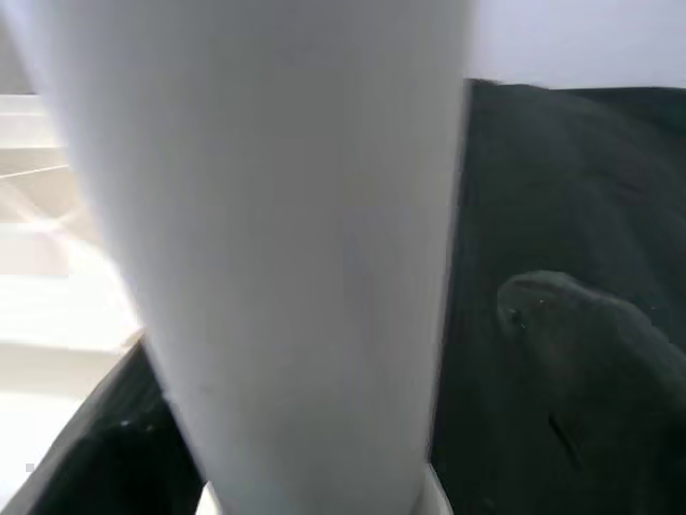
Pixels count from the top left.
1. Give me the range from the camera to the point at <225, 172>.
68 millimetres
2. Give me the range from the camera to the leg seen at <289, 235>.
68 millimetres
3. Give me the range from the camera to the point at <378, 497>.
65 millimetres
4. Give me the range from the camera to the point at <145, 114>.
78 millimetres
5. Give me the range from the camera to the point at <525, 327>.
83 millimetres
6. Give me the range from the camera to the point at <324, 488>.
63 millimetres
